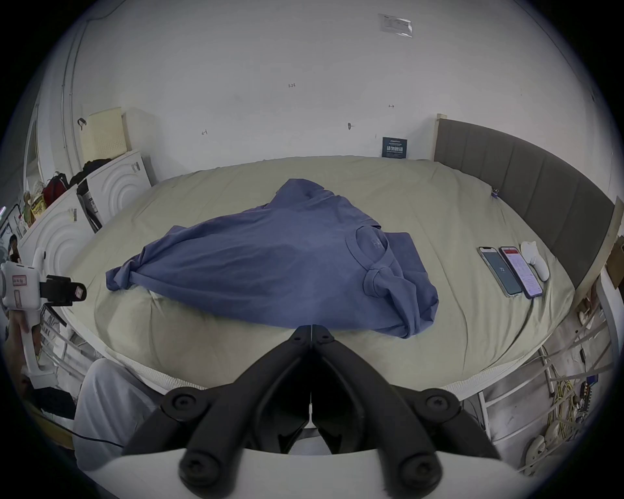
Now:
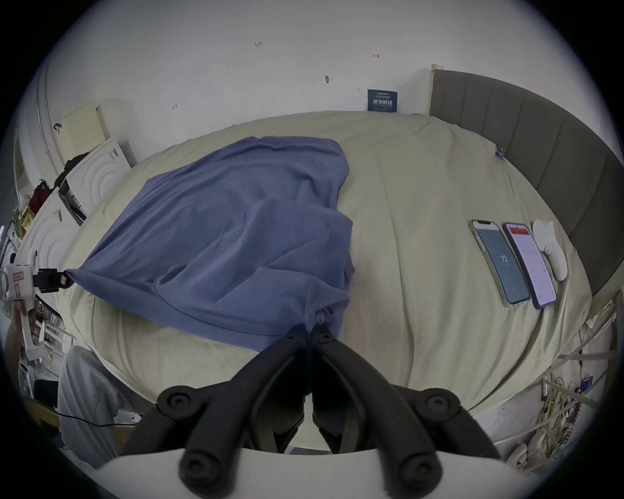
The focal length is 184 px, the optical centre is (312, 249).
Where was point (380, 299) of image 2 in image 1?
[439, 294]
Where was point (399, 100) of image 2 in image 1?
[409, 147]
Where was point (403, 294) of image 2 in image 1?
[450, 291]
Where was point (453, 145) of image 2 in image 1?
[458, 190]
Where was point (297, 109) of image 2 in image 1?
[320, 152]
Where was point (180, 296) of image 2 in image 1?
[311, 300]
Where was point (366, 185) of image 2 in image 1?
[410, 225]
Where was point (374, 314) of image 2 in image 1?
[438, 302]
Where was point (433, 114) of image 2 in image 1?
[437, 160]
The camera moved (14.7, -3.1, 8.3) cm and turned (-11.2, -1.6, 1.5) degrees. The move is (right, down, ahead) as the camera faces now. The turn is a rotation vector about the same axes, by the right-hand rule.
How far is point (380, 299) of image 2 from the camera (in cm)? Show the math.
Same point in image 1: (439, 294)
Lens distortion: too large to triangulate
Estimated depth ≈ 16.7 cm
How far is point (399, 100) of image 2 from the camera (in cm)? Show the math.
Same point in image 1: (409, 147)
Lens distortion: too large to triangulate
Estimated depth ≈ 75.5 cm
